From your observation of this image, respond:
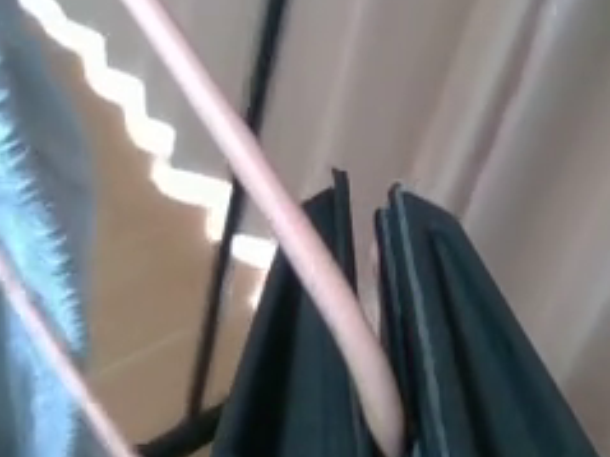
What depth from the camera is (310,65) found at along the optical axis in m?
1.02

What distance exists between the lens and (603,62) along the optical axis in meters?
0.75

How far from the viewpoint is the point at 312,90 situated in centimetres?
103.5

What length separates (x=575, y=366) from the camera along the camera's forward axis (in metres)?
0.92

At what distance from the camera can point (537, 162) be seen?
0.85m

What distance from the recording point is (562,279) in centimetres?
89.0

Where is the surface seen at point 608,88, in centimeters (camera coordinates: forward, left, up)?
(75.9, -28.0, 12.9)

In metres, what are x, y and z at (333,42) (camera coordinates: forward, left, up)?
(0.978, -0.034, 0.219)

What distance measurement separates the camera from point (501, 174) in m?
0.89

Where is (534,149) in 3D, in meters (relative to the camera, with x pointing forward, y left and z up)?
(0.844, -0.235, 0.080)

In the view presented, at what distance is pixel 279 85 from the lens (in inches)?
42.00

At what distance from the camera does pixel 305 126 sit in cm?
107.3
